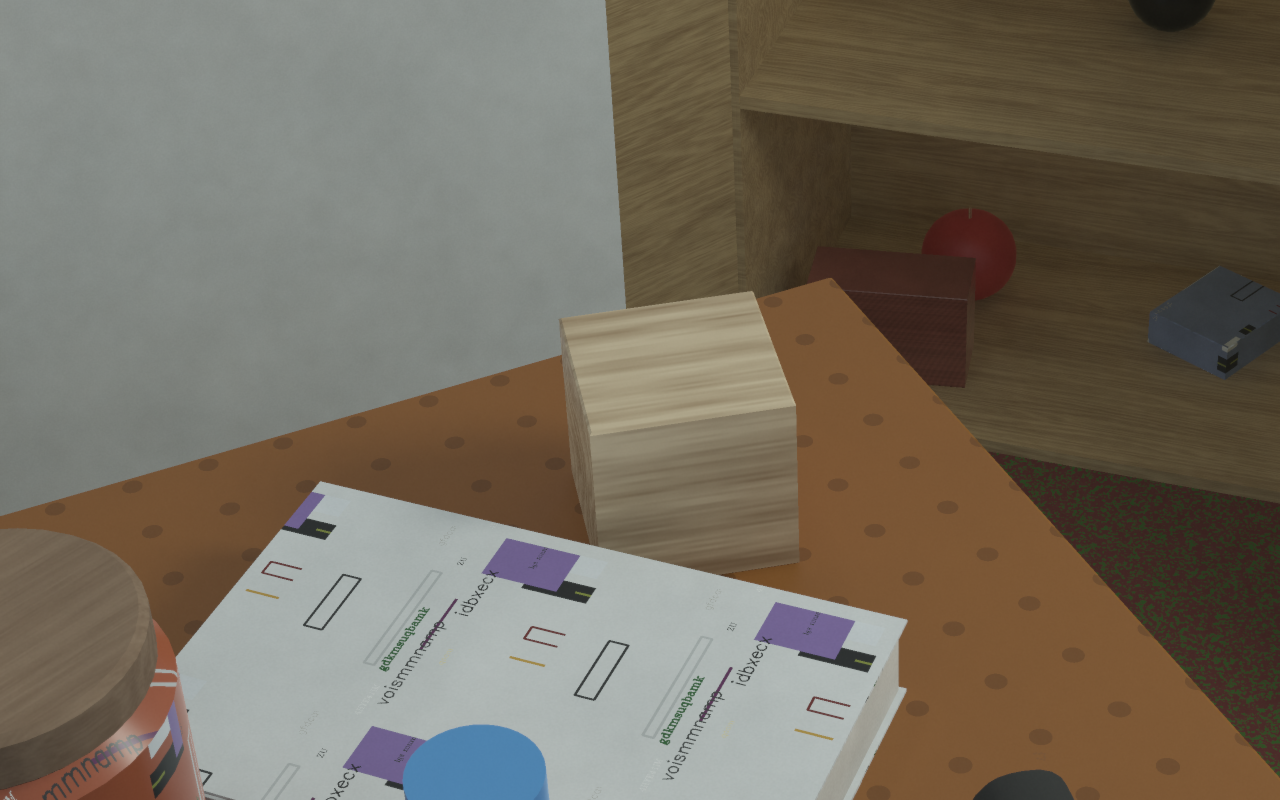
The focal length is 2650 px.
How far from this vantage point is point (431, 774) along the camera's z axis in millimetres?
553

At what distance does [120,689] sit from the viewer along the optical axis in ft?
1.829

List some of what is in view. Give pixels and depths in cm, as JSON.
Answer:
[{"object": "block", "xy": [683, 434], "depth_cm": 76.9}]

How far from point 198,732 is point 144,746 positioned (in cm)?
15.6

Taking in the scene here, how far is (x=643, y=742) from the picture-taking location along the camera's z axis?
70.8 cm

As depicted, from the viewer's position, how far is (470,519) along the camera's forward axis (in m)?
0.788

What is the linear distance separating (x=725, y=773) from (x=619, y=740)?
3.1 cm

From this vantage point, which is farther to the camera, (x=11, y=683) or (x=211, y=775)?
(x=211, y=775)

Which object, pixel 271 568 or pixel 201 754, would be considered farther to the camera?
pixel 271 568

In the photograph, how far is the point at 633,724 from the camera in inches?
28.09

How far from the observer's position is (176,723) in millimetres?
580

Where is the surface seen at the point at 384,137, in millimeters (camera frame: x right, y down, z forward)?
(-107, -109, 1106)

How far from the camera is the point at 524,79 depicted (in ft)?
3.669

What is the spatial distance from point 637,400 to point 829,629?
90mm

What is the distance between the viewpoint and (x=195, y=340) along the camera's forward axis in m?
1.123

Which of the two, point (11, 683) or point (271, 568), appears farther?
point (271, 568)

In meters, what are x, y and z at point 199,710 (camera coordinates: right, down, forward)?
(-0.121, 0.085, 0.727)

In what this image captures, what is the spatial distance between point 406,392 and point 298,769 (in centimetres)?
48.7
